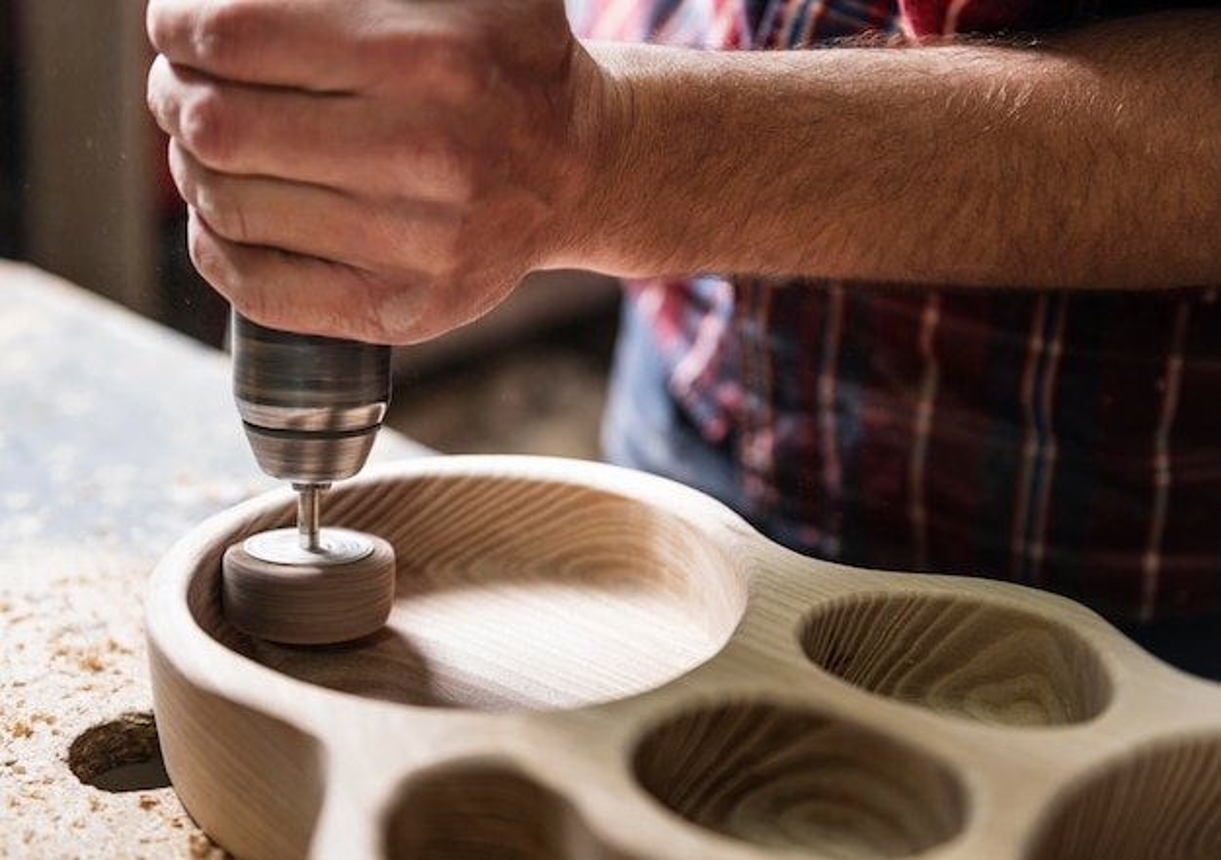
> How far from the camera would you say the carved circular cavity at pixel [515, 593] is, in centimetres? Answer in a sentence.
The distance between the lens and the carved circular cavity at pixel [515, 593] is 61.4 cm.
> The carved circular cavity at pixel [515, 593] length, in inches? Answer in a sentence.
The real-world length of the carved circular cavity at pixel [515, 593] comes to approximately 6.0 in.
